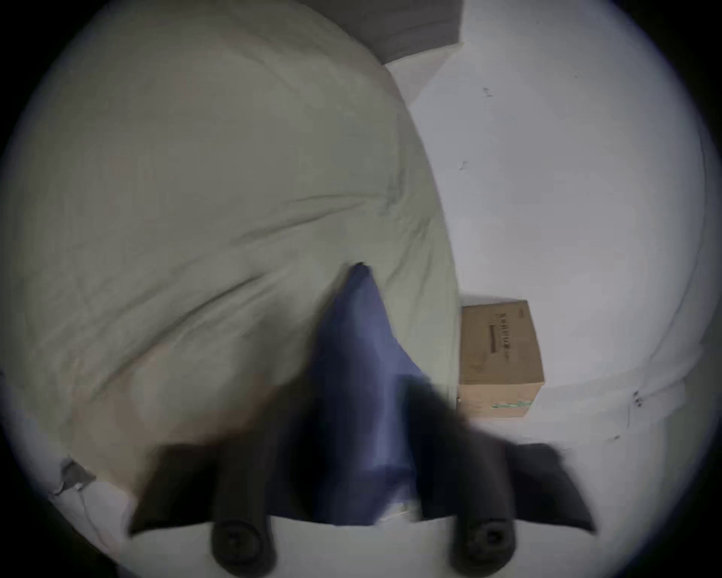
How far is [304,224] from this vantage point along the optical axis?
0.13 meters

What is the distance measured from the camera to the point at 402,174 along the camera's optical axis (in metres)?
0.37

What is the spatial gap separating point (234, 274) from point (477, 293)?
1450mm

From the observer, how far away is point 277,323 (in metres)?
0.10

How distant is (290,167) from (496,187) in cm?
109.2

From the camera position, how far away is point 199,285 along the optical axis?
70 millimetres

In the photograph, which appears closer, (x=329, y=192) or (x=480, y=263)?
(x=329, y=192)

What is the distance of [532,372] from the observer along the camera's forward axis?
84.1 centimetres

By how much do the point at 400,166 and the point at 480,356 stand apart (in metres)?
1.12

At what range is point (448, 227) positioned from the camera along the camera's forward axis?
3.525ft

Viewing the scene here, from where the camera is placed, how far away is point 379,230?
0.23 metres

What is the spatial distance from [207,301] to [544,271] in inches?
58.68

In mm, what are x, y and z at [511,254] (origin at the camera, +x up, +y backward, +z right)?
(201, -1023, 861)

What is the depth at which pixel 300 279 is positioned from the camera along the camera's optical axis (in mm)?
123

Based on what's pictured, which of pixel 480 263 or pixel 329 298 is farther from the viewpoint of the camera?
pixel 480 263

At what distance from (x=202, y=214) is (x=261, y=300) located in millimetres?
49

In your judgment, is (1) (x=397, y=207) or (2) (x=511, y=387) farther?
(2) (x=511, y=387)

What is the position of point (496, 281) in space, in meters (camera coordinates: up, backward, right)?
(0.054, -1.171, 0.846)

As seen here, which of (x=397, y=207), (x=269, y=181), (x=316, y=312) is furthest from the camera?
(x=397, y=207)

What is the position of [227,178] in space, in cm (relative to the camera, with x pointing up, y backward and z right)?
(5.4, -8.1, -6.5)

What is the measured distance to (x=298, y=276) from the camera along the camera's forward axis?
0.400 ft

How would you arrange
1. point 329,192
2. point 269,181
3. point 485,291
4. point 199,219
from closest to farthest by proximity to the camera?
point 199,219 → point 269,181 → point 329,192 → point 485,291

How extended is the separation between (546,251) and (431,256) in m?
0.98
